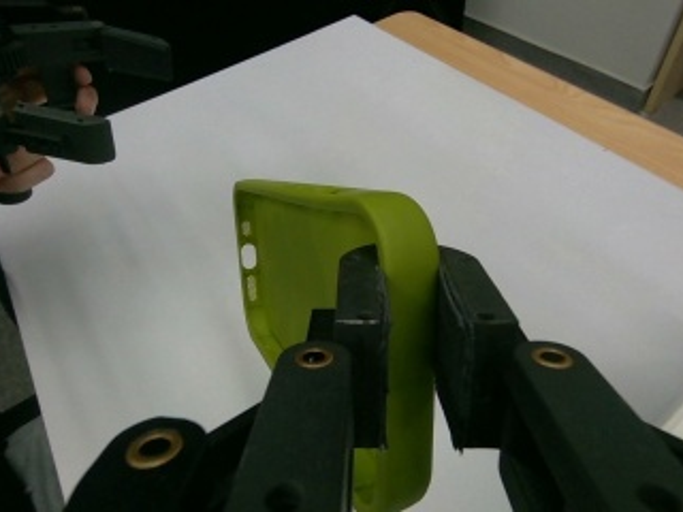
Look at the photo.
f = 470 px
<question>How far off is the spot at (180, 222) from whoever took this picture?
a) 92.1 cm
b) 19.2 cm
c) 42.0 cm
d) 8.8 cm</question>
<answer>c</answer>
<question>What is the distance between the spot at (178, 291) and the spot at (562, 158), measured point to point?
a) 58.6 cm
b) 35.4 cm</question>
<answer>b</answer>
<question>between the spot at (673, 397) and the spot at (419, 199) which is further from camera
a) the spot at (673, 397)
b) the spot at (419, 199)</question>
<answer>b</answer>
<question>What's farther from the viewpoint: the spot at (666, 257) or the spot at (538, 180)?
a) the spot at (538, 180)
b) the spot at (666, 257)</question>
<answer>a</answer>
